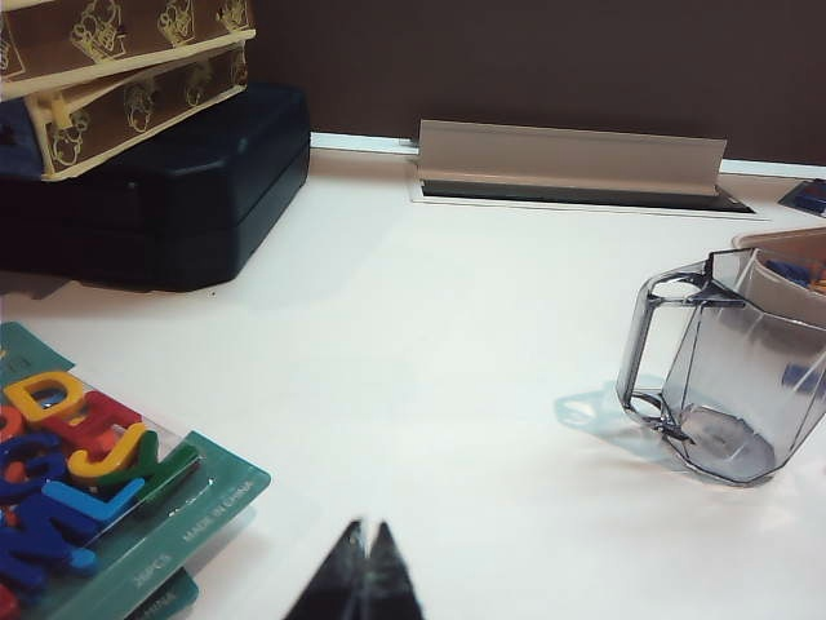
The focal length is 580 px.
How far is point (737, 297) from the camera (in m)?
0.263
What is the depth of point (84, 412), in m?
0.254
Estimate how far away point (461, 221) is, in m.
0.564
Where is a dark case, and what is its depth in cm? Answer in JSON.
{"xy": [176, 212], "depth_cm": 37.9}
